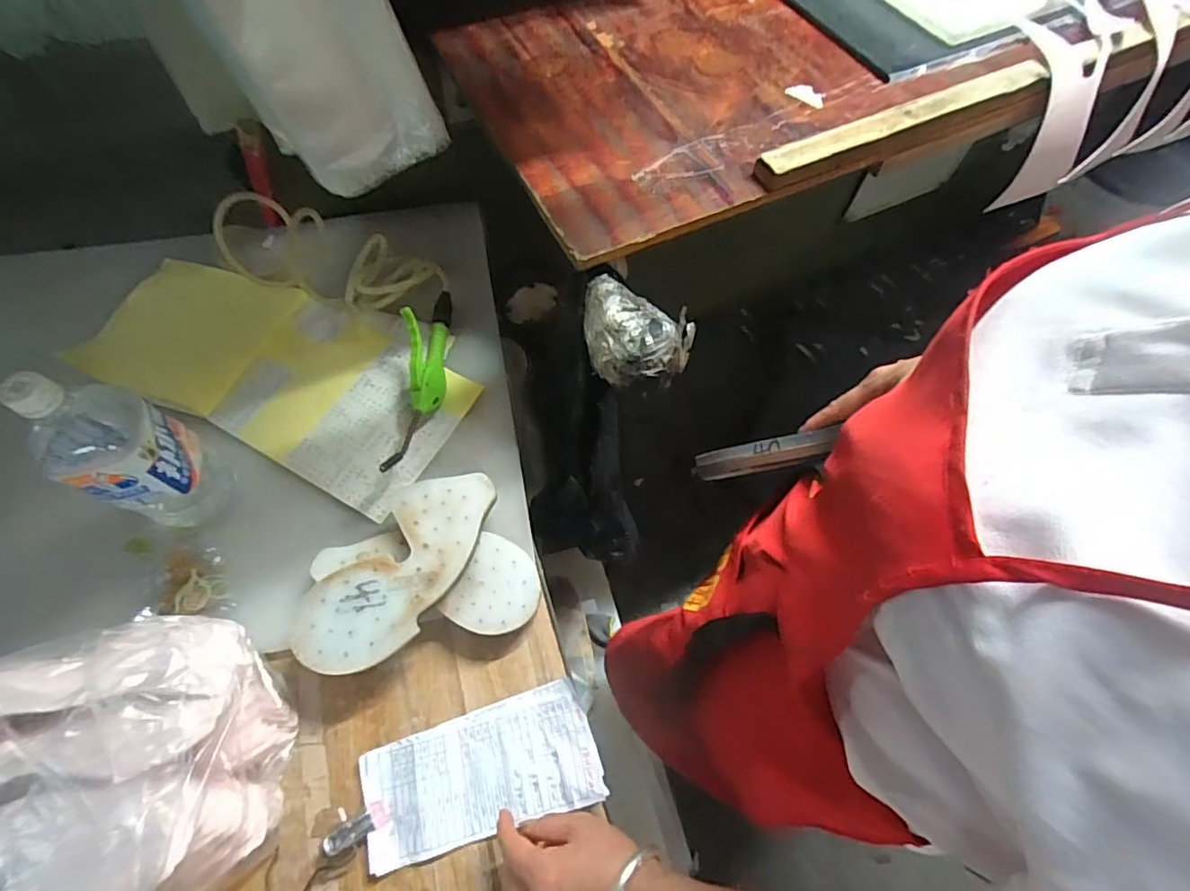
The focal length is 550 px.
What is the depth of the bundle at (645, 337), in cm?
51.6
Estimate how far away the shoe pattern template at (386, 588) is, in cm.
52.4
